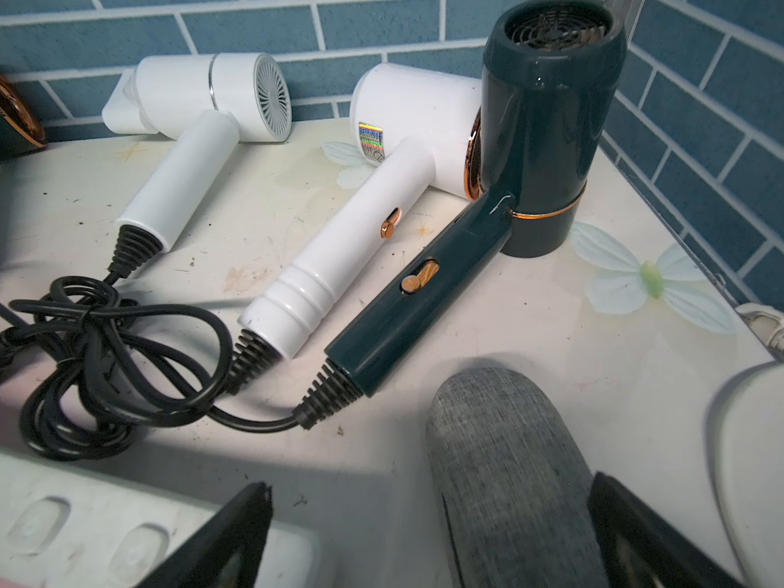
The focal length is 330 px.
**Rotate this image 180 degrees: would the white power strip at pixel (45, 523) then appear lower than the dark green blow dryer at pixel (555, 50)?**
no

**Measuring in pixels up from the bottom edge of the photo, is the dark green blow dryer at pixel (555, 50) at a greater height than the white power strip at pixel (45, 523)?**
yes

